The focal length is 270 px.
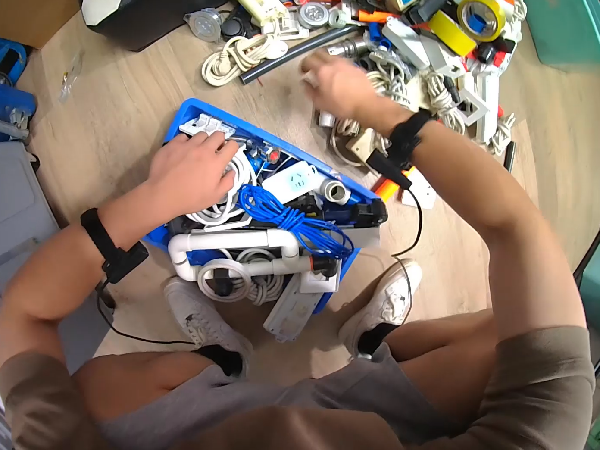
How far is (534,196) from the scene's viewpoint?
67.5 centimetres

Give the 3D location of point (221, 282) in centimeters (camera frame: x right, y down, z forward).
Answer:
(-14.6, 10.8, 47.4)

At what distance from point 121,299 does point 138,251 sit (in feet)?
1.360

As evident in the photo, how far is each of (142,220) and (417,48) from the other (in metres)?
0.541

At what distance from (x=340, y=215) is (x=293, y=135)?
0.192 metres

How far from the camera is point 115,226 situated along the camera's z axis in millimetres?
242

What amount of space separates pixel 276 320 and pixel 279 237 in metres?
0.177

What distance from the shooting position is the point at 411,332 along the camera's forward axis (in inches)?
13.47

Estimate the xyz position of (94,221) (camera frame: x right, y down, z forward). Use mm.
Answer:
(-230, -2, 231)

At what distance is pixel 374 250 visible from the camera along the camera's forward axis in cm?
63.9

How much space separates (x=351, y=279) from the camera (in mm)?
661

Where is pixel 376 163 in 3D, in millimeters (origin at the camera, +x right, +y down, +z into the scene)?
(101, -82, 335)

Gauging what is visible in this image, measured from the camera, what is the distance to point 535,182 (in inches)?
25.94

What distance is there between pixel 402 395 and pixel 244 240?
0.354 m

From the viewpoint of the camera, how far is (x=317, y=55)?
1.172 feet

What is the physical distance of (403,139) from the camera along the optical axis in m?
0.296

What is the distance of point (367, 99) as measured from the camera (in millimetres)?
324

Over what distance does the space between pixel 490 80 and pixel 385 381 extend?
638 millimetres
